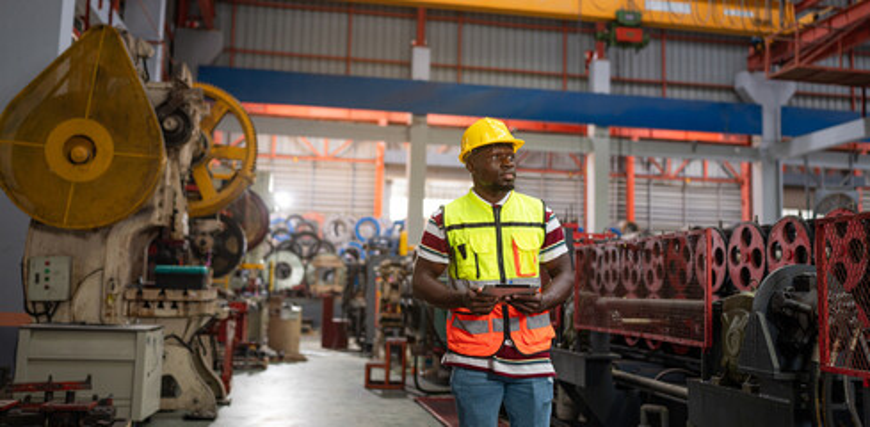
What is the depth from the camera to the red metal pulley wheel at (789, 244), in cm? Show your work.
Edges: (789, 215), (789, 265)
Real span across the view ≈ 29.8 cm
Apparent span = 265 − 215 = 50 px
Focal length ≈ 680 px
Depth = focal length × real span ÷ apparent span = 680 × 29.8 ÷ 50 = 405.3 cm
